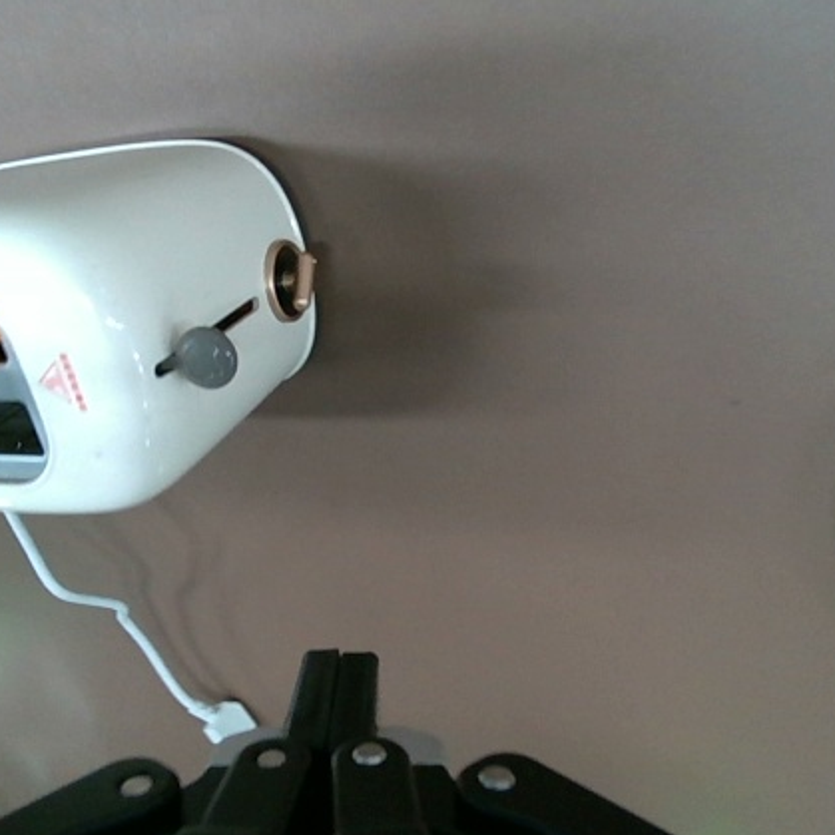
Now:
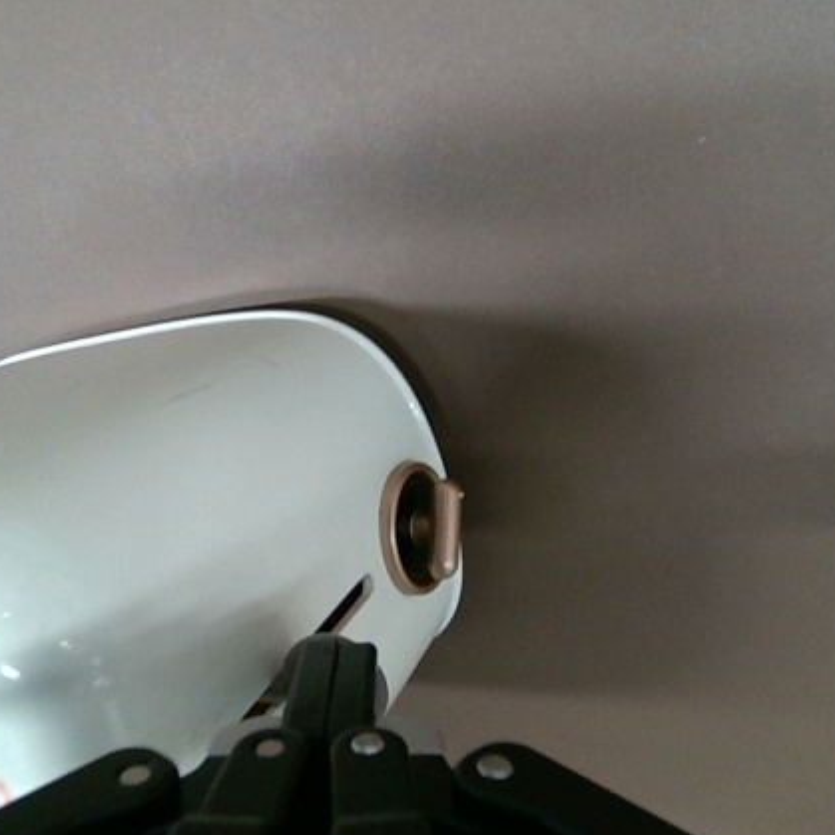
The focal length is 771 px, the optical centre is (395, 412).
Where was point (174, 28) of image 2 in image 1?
out of view
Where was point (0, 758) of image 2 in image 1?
[68, 338]
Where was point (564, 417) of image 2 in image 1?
[382, 223]
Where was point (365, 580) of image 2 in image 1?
[253, 300]
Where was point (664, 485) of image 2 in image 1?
[439, 268]
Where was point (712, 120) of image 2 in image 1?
[468, 40]
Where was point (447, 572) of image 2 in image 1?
[304, 307]
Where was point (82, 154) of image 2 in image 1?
[53, 15]
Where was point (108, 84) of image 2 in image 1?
out of view
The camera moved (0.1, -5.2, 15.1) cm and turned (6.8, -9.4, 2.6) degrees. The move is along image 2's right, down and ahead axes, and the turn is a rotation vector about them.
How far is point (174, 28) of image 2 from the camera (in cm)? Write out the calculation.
Same point in image 1: out of view, so can't triangulate
Depth ~ 24.9 cm
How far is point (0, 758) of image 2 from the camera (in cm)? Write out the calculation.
Same point in image 1: (68, 338)
Lens distortion: small
Without the rotation = (68, 338) rotated by (-6.8, 9.4, -2.6) degrees = (209, 443)
Disparity in y = 443 - 758 = -315 px
Pixels from centre = 443 - 412 = 31 px
Depth = (focal length * move down - pixels from centre * move ahead) / disparity = (771 * (-5.2) - 31 * 15.1) / (-315) = (-4009.2 - 468.1) / (-315) = -4477.3 / (-315) = 14.2 cm
